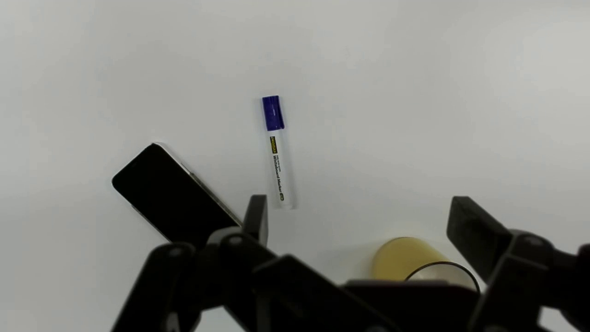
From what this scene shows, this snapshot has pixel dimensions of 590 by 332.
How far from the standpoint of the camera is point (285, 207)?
1.330ft

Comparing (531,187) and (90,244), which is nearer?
(90,244)

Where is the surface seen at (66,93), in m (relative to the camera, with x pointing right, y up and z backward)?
(-0.243, 0.078, -0.357)

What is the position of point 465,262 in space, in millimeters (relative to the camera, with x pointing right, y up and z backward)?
(219, -123, -439)

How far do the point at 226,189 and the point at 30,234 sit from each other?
22.4 centimetres

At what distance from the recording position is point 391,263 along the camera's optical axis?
0.387m

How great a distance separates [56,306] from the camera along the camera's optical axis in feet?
1.309

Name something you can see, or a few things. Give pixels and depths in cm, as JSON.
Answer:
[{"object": "smooth white table", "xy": [507, 115], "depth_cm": 41.1}, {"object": "squat yellow dark-rimmed mug", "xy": [401, 258], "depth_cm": 37.8}, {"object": "flat black rectangular phone", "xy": [170, 194], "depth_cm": 38.0}, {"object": "slim blue-capped white plastic marker", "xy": [278, 154], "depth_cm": 37.8}]

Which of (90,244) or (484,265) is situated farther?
(90,244)

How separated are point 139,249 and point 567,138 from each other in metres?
0.541

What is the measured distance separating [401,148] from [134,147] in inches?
12.07

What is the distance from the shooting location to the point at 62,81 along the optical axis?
354 mm

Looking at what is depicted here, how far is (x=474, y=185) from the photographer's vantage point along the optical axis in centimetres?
42.4

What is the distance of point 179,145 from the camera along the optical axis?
37.9cm

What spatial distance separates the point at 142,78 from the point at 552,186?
0.514 m

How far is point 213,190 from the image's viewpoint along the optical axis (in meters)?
0.393

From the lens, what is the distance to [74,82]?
0.355m

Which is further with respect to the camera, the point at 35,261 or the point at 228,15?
the point at 35,261
